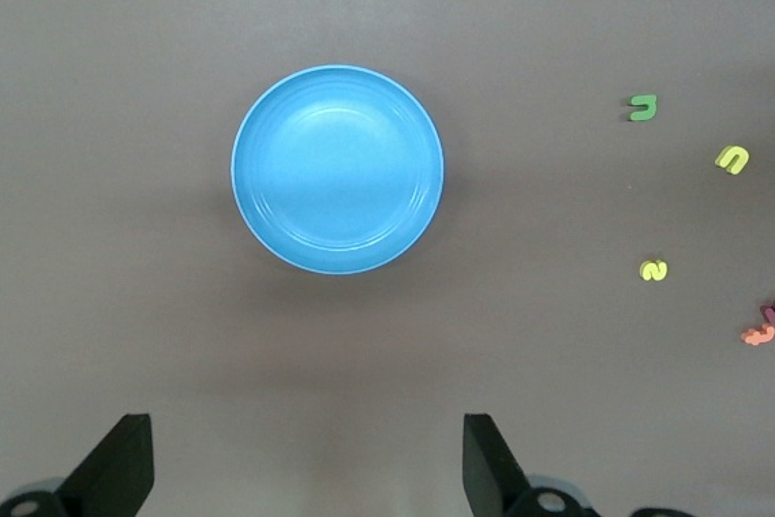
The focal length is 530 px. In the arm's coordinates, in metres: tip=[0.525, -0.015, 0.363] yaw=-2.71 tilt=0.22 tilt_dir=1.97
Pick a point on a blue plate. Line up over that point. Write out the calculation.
Blue plate: at (336, 154)
Spot straight below the gripper: (333, 177)
Offset right in the image ≈ 0.003 m
Offset up in the image ≈ 0.022 m
Image right, in the arm's axes = (cos(yaw), sin(yaw)) = (cos(-2.71), sin(-2.71)) = (-0.908, -0.418)
Image up, in the arm's axes = (-sin(yaw), cos(yaw)) = (0.418, -0.908)
Move = offset right * image right + offset up * image up = 0.003 * (-0.908, -0.418) + 0.022 * (0.418, -0.908) = (0.006, -0.021) m
New position = tip + move = (0.525, -0.015) + (0.006, -0.021) = (0.531, -0.036) m
Distance to move = sqrt(0.006^2 + (-0.021)^2) = 0.022 m
Lined up before the move (within 0.02 m)? 0.022 >= 0.02, so no
